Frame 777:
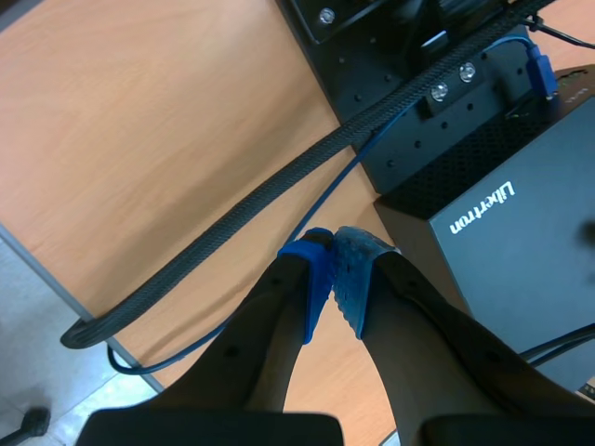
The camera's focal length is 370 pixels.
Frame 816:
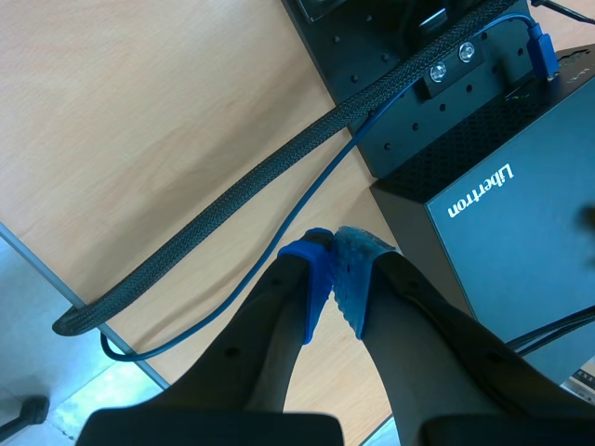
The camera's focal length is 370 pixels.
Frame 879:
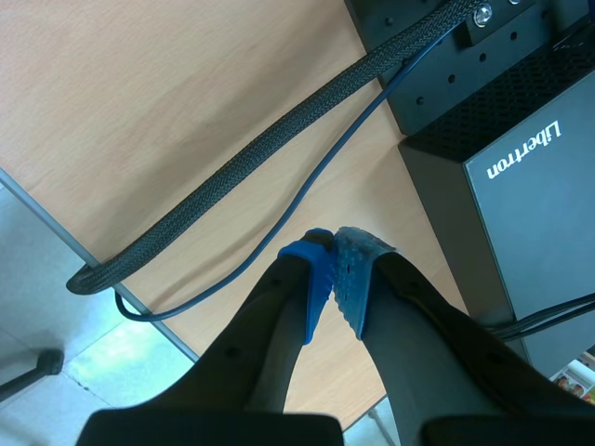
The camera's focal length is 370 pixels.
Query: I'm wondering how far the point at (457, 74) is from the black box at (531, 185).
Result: 10.1 cm
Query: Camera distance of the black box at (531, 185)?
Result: 24.3 cm
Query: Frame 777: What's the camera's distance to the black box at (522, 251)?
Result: 27.8 cm
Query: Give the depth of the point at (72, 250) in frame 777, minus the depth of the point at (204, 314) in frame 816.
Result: -4.1 cm
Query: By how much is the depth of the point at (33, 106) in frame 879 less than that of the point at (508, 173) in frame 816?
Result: 4.5 cm
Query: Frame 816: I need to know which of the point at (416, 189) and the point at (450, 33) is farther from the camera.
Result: the point at (416, 189)
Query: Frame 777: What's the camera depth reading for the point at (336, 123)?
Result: 29.2 cm
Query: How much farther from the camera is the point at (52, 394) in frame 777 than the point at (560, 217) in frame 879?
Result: 71.9 cm
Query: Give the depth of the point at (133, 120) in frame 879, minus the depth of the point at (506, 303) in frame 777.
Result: -5.7 cm
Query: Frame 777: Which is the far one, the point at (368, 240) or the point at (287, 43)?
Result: the point at (287, 43)
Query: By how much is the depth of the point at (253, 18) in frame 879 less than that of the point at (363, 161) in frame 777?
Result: 7.0 cm
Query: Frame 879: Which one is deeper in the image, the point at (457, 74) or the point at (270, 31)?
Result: the point at (457, 74)
